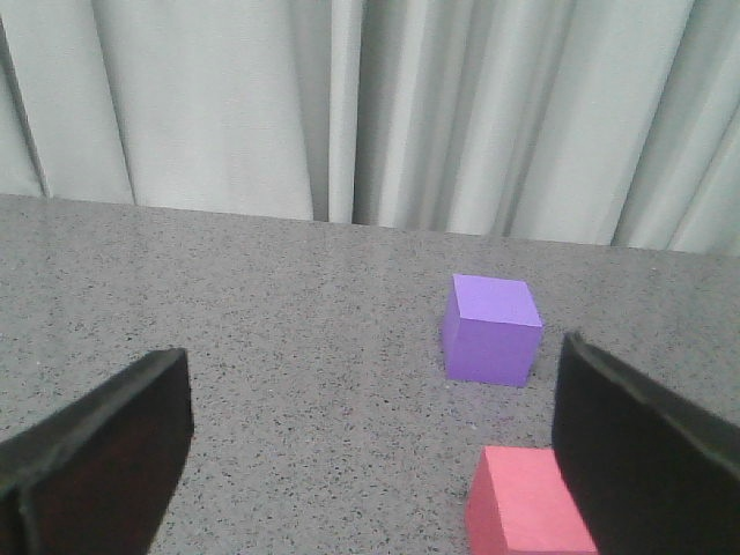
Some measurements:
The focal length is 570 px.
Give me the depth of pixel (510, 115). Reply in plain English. In this image, the depth of pixel (510, 115) is roughly 600 mm.
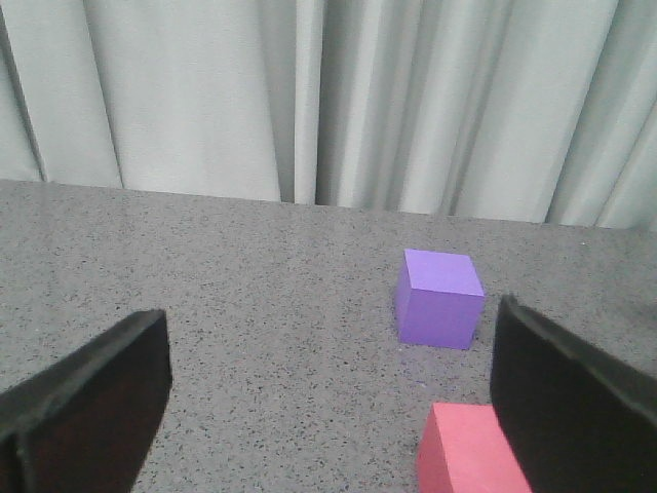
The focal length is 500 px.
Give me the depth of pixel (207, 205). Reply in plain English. In this image, the depth of pixel (207, 205) is roughly 620 mm.
